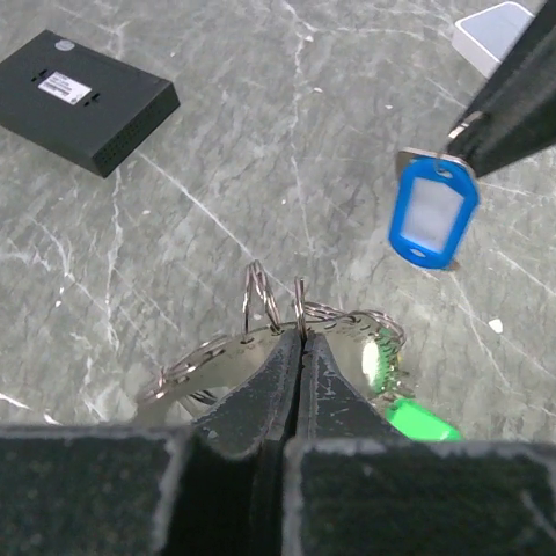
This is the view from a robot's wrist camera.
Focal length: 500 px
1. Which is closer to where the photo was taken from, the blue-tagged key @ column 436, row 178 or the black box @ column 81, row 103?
The blue-tagged key
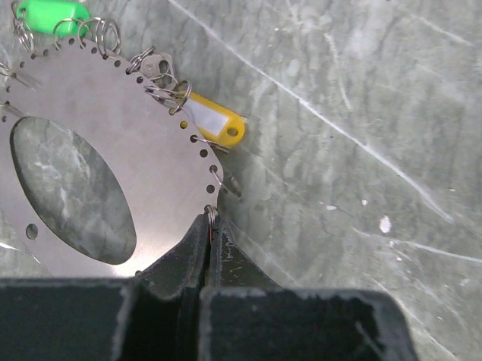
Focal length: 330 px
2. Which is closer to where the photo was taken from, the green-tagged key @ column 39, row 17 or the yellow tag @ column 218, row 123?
The yellow tag
